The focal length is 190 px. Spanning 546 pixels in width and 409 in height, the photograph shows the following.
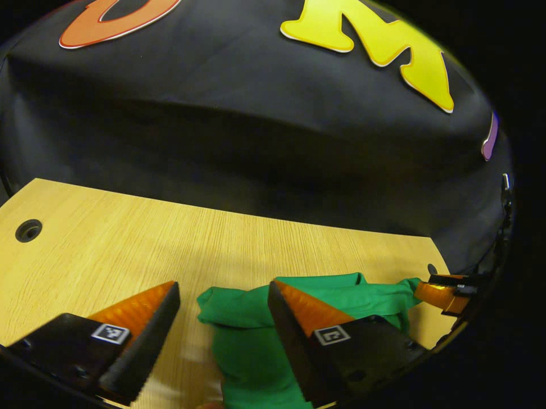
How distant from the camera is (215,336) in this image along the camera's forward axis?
133 millimetres

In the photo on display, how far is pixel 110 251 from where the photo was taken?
15.7 cm

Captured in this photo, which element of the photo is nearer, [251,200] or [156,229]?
[156,229]

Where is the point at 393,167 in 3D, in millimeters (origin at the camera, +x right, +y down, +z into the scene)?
(222, -75, 272)

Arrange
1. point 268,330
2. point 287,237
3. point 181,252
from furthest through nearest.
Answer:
point 287,237
point 181,252
point 268,330

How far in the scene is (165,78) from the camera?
0.473ft

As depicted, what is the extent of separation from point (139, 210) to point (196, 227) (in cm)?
10.3

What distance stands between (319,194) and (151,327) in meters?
0.30

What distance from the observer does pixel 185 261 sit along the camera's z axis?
193mm

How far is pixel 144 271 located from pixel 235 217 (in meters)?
0.16

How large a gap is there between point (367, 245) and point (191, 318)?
0.32 m

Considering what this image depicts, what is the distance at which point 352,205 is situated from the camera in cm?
32.7

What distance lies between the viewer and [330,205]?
1.057 feet

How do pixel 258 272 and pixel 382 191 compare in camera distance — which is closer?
pixel 258 272

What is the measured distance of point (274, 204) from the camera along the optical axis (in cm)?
30.9

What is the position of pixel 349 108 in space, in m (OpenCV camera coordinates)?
(0.112, -0.146, 0.203)

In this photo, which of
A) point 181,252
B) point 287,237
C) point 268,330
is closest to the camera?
point 268,330

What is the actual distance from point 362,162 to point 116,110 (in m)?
0.39

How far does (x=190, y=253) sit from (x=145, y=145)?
0.622 feet

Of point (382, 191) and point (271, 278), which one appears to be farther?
point (382, 191)

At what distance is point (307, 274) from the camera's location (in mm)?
232

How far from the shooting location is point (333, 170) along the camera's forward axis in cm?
27.2

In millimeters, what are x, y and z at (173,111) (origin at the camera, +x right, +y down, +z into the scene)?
(-121, -140, 182)
